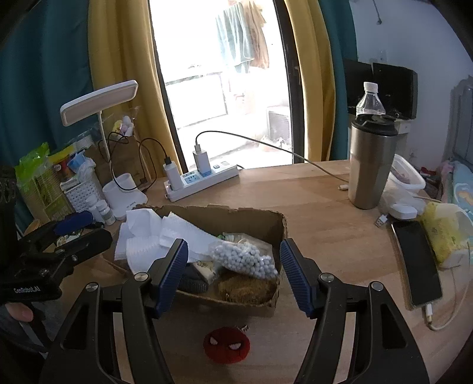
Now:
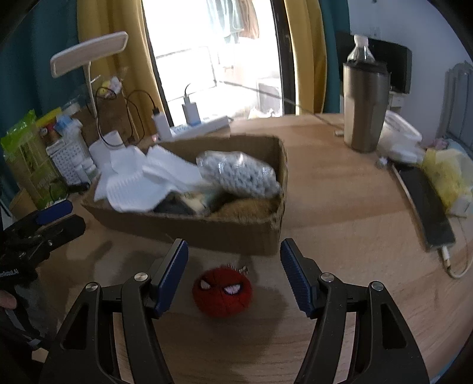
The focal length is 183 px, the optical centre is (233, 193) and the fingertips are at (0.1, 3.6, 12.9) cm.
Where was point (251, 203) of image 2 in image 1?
[253, 285]
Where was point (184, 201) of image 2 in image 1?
[196, 267]
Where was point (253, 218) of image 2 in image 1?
[253, 303]
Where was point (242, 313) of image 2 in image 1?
[241, 361]
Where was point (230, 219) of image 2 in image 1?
[234, 300]
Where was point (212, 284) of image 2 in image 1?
[219, 341]
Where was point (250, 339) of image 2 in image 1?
[247, 379]
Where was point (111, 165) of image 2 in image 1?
[128, 227]
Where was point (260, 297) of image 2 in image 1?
[257, 350]
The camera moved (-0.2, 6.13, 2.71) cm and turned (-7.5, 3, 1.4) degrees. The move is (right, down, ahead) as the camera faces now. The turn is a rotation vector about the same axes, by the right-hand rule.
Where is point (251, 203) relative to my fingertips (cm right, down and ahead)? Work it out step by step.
Same point in image 1: (253, 285)
Lens distortion: too large to triangulate
Estimated depth ≈ 13.9 cm
Right of the camera = (x − centre x) × depth ÷ focal length = (251 − 233) × 13.9 ÷ 183 = 1.4 cm
Down from the camera = (y − centre y) × depth ÷ focal length = (203 − 193) × 13.9 ÷ 183 = 0.8 cm
Offset = (right, down, depth) − fingertips = (1.4, 0.8, 13.9) − (0.1, 3.6, 12.9) = (1.3, -2.8, 1.0) cm
Would the fingertips close on that exact spot? no
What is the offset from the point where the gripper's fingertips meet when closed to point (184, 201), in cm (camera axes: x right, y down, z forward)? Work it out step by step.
Same point in image 1: (196, 267)
Lens distortion: too large to triangulate
Estimated depth ≈ 20.6 cm
Right of the camera ≈ -5.7 cm
Down from the camera ≈ 1.0 cm
Offset = (right, down, depth) − fingertips = (-5.7, 1.0, 20.6) − (0.1, 3.6, 12.9) = (-5.8, -2.6, 7.7) cm
Would the fingertips close on that exact spot? no
